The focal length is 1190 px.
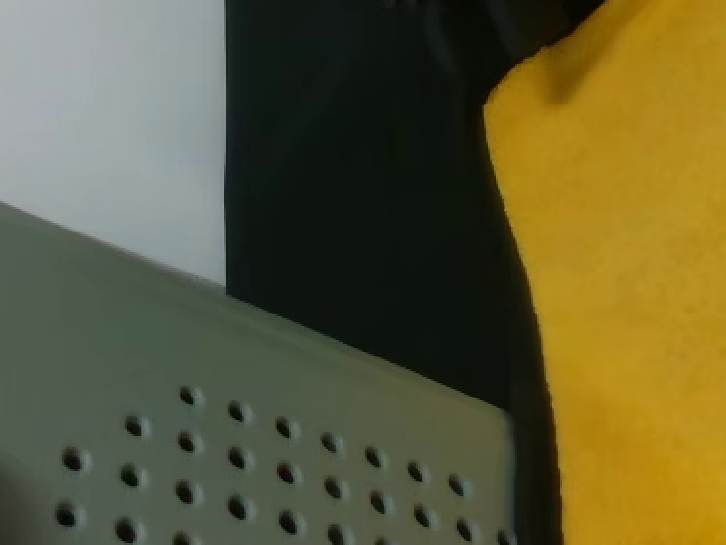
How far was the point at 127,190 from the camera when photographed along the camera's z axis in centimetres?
47.9

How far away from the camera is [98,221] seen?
0.463m

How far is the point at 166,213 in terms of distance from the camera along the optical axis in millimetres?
483

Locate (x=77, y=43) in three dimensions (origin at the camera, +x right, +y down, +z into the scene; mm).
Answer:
(-125, -100, 512)

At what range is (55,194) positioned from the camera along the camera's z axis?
1.509 ft

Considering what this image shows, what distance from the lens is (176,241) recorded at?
476 mm

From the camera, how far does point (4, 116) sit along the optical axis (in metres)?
0.470

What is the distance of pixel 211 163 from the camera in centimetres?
50.9

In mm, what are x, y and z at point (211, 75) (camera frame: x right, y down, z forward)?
(-69, -90, 539)

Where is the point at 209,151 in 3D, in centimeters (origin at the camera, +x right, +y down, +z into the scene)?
(-6.6, -5.3, 51.2)

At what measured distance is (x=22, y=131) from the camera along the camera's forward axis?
1.541 feet

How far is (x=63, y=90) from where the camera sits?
1.615 feet
